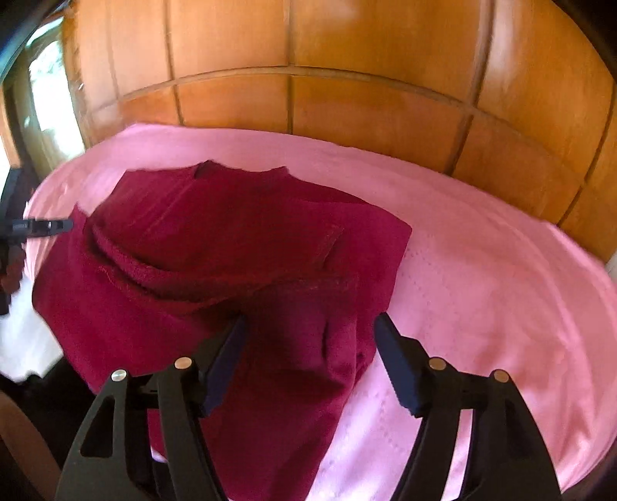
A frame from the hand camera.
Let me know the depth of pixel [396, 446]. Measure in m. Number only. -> 0.122
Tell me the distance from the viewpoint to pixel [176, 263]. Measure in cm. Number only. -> 20.1
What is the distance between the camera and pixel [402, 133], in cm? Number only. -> 43.7
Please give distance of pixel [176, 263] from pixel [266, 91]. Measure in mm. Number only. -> 485
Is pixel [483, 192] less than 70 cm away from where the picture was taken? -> yes
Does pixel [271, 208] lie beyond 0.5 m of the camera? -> no
